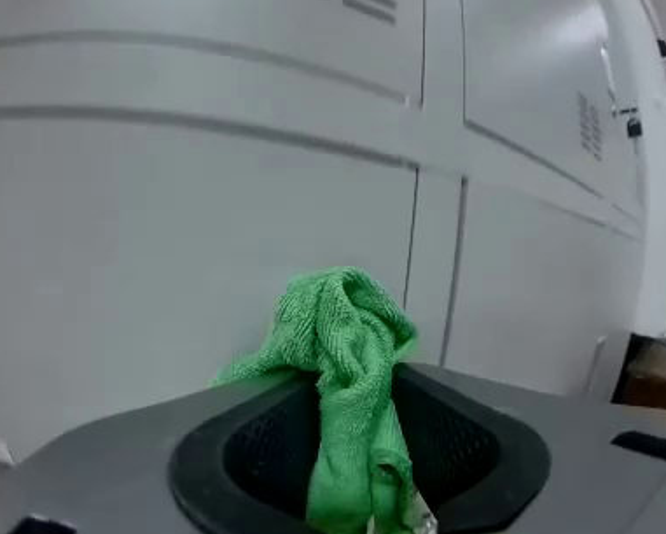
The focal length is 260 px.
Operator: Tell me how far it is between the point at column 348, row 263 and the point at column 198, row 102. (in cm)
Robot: ~9.2 centimetres
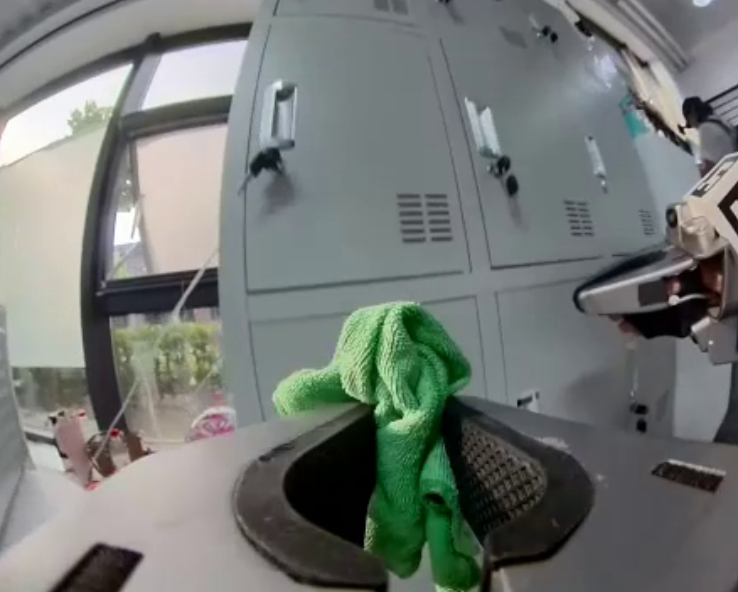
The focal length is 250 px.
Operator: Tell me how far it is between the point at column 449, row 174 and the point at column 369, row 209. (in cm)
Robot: ~12.2 centimetres
